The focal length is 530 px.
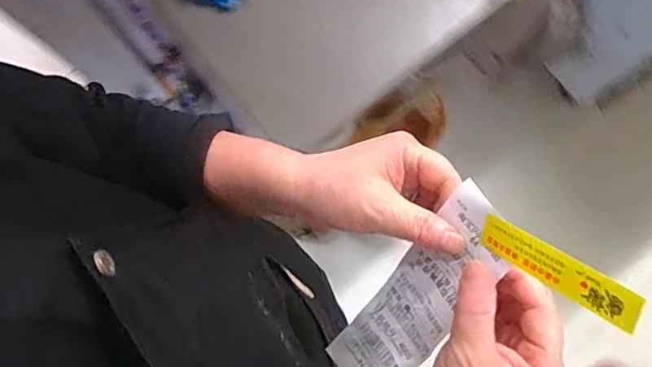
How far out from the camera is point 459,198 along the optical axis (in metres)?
0.316

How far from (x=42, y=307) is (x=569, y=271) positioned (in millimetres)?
241

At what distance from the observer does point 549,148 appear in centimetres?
143.8

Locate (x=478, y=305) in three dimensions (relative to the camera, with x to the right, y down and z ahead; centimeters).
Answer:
(8.3, 6.6, 28.8)

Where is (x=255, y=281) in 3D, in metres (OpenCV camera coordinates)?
(-0.045, 0.063, 0.348)

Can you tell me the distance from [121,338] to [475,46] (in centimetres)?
118.5

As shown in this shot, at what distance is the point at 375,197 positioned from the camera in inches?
12.44

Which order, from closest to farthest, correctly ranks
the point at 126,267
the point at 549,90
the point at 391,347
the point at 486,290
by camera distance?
the point at 126,267
the point at 486,290
the point at 391,347
the point at 549,90

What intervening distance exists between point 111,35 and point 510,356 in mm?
983

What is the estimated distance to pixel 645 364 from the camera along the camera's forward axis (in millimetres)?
1441

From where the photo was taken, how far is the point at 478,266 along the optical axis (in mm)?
292

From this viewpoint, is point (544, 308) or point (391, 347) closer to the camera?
point (544, 308)

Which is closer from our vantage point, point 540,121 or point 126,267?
point 126,267

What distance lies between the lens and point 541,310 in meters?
0.294

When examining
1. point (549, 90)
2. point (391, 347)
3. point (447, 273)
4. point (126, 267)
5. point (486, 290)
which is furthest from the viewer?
point (549, 90)

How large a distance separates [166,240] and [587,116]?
4.388 feet

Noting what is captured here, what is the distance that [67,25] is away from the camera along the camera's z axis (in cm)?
97.7

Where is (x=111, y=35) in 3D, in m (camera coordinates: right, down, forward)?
(-0.423, -0.294, 1.030)

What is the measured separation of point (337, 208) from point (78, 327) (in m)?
0.150

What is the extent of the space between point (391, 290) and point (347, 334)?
54mm

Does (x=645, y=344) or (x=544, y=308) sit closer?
(x=544, y=308)

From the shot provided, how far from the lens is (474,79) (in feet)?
4.563

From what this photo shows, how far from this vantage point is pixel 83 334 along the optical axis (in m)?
0.224
